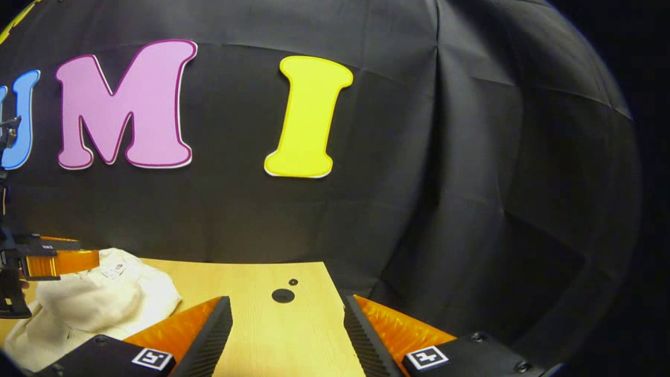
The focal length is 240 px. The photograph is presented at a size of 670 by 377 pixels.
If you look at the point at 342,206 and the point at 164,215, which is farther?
the point at 342,206

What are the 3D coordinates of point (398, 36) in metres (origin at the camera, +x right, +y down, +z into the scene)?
(0.217, -0.502, 0.555)

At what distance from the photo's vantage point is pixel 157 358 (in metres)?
0.05

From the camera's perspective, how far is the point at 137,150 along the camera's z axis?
1.279 feet

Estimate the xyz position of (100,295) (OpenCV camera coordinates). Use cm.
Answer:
(-47.8, 25.9, 26.5)

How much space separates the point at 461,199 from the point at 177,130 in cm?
78.3

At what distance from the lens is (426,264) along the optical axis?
0.72 metres

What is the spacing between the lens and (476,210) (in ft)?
2.09

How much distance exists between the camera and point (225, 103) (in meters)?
0.45

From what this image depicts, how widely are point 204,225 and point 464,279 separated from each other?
2.643 ft

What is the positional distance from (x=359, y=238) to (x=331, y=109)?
47.7 centimetres

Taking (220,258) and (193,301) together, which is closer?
(193,301)

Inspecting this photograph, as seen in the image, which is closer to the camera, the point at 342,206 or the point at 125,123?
the point at 125,123

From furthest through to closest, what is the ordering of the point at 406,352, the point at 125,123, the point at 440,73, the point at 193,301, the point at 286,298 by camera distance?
1. the point at 440,73
2. the point at 286,298
3. the point at 193,301
4. the point at 125,123
5. the point at 406,352

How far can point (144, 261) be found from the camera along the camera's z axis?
1.629ft

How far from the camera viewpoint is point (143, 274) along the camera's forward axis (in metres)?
0.43

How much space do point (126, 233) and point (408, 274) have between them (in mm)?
920

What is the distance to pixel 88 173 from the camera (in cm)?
34.2

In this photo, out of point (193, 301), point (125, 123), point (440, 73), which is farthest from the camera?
point (440, 73)

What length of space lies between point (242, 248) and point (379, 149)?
50.6 centimetres

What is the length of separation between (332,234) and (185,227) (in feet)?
1.42

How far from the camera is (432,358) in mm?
63

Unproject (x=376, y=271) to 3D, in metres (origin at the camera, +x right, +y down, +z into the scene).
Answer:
(0.179, 0.375, 0.908)
